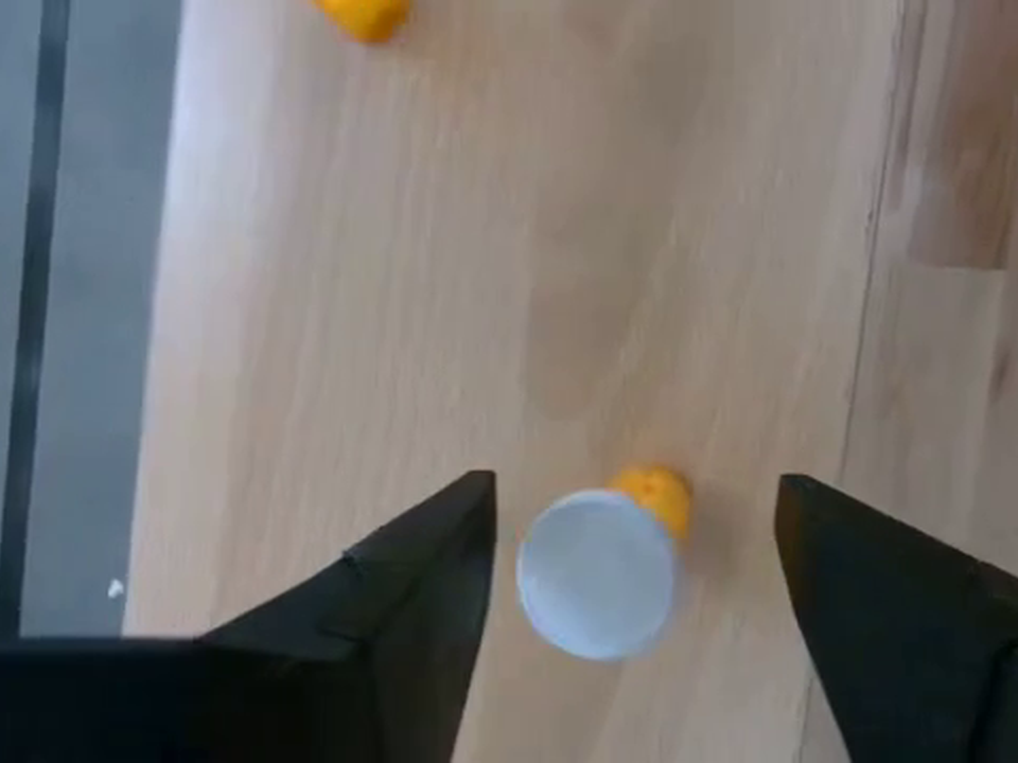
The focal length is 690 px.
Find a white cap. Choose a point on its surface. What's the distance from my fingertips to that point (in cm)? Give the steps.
Where the fingertips would meet: pixel (651, 507), depth ≈ 11.0 cm
White cap: pixel (599, 569), depth ≈ 8.7 cm
Ahead = object depth - fingertip depth = 8.7 - 11.0 = -2.3 cm
Right of the fingertips ≈ -0.9 cm
Down from the fingertips ≈ 0.4 cm
Total distance = √(ahead² + right² + down²) = √((-2.3)² + (-0.9)² + 0.4²) = 2.5 cm
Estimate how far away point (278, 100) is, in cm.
18.6
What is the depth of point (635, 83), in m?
0.16
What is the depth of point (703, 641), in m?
0.17
